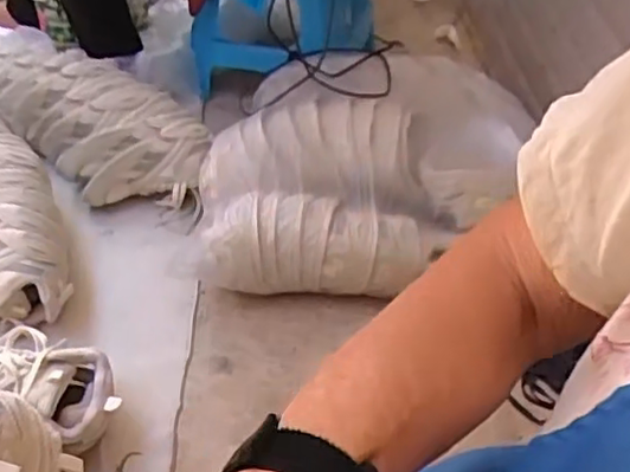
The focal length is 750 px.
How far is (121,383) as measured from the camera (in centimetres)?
92.7

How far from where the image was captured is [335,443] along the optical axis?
275mm

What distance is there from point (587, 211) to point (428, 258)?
2.474 ft

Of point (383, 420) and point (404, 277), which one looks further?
point (404, 277)

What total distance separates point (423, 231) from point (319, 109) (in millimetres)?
246

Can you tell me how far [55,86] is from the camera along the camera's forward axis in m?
1.250

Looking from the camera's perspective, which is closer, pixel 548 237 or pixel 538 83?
pixel 548 237

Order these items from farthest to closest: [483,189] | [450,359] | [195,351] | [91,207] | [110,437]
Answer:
[91,207]
[483,189]
[195,351]
[110,437]
[450,359]

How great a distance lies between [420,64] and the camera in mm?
1315

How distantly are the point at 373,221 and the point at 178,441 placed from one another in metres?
0.386

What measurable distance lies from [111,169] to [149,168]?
2.40 inches

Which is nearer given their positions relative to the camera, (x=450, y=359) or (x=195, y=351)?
(x=450, y=359)

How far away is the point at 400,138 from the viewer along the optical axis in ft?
3.698

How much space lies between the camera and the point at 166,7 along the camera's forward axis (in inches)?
66.60

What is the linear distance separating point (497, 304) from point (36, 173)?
0.899 metres

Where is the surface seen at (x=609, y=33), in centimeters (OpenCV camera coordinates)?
(39.6, -27.1, 110.6)

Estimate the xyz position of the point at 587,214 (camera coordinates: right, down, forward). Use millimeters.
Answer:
(98, -7, 288)

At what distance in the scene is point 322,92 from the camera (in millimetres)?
1162

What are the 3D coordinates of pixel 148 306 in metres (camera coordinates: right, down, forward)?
(-0.235, 0.100, 1.042)

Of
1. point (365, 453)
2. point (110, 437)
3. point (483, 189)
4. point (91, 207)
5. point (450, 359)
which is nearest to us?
point (365, 453)

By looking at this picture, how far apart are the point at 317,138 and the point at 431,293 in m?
0.819

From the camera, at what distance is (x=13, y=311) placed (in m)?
0.957

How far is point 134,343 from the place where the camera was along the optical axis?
3.189 ft
